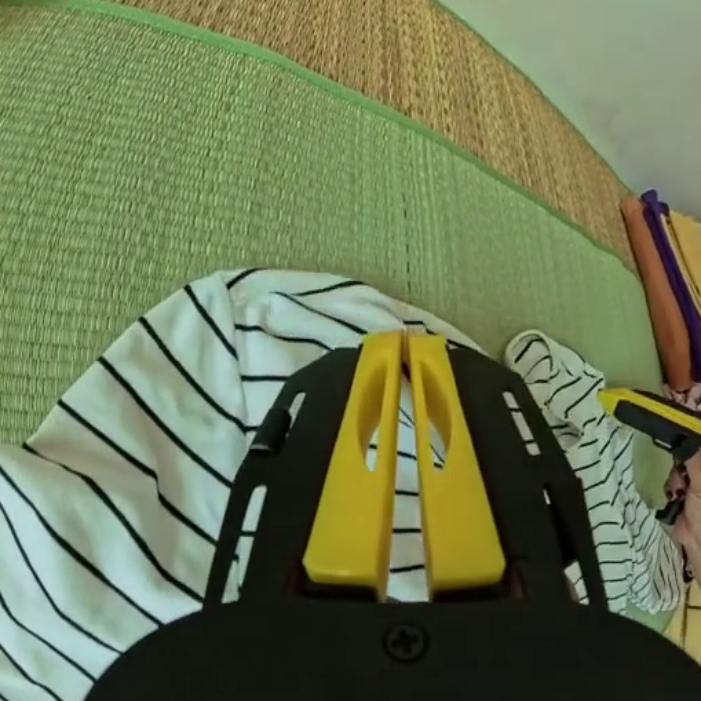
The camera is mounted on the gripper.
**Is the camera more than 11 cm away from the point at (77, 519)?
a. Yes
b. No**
a.

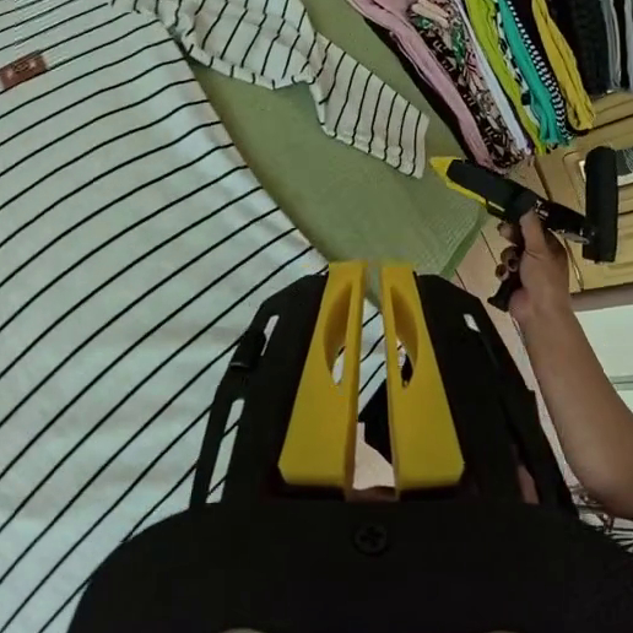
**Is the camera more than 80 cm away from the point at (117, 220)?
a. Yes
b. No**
b.

